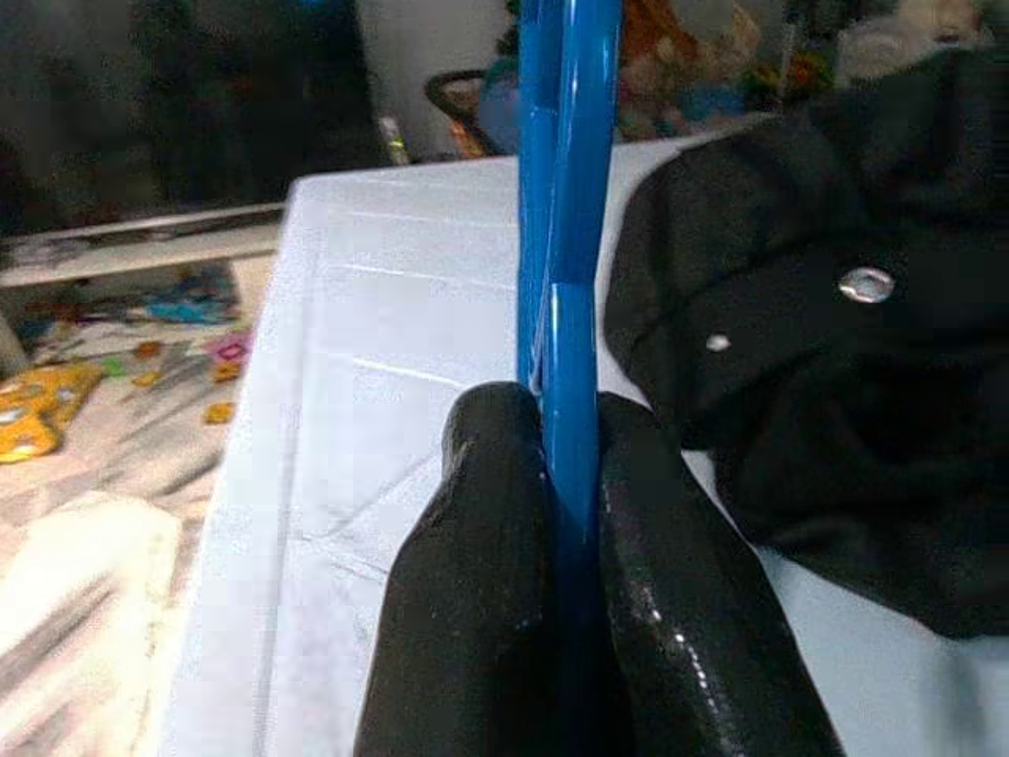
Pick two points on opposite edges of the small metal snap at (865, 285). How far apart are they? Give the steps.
Actual size ≈ 1.8 cm
Edge pixels: (839, 285), (894, 285)
Size in pixels = 894 − 839 = 55 px
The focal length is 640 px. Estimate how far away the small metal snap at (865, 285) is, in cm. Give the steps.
Distance = focal length × actual size / size in pixels = 640 × 1.8 / 55 = 20.9 cm
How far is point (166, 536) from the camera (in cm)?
125.7
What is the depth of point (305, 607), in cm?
19.6
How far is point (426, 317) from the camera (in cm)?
37.1
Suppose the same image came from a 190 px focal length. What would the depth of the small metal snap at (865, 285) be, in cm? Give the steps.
Distance = focal length × actual size / size in pixels = 190 × 1.8 / 55 = 6.2 cm
